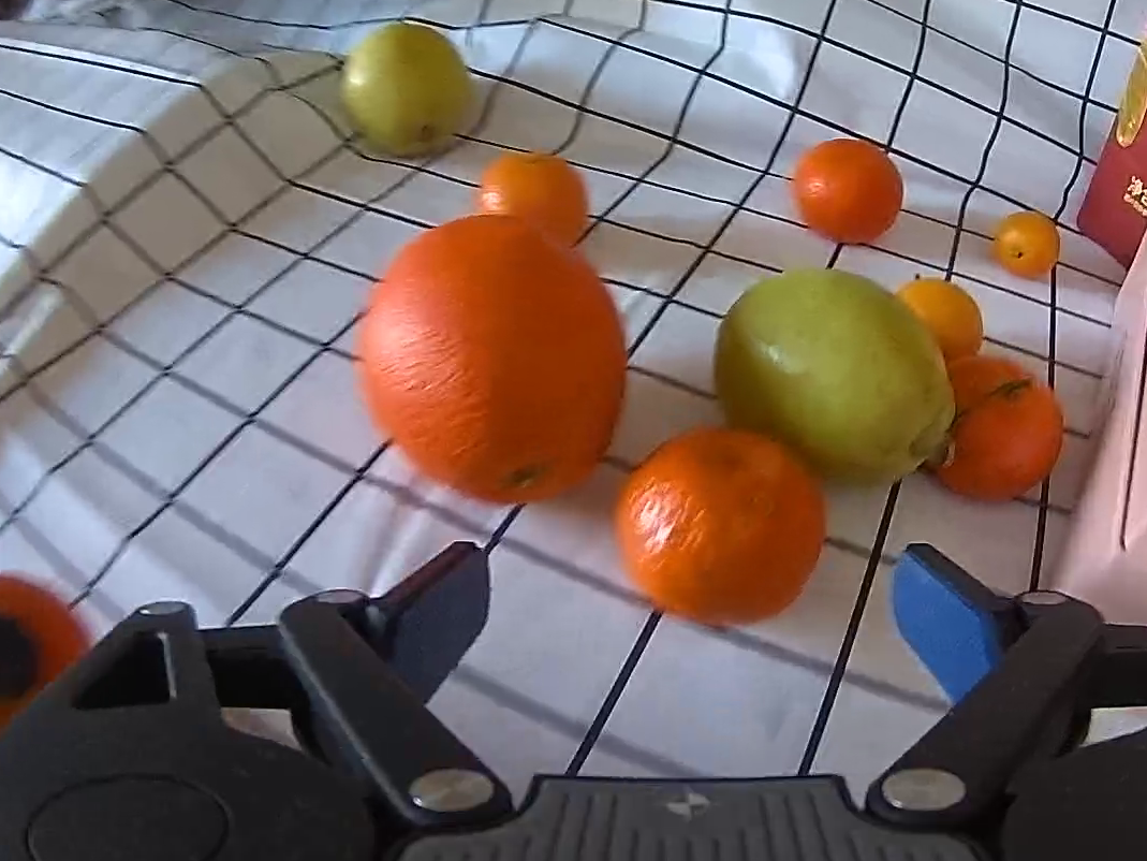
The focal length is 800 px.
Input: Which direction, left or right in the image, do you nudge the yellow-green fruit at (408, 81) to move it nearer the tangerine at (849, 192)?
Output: right
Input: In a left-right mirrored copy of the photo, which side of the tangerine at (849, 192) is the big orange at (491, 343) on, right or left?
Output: right
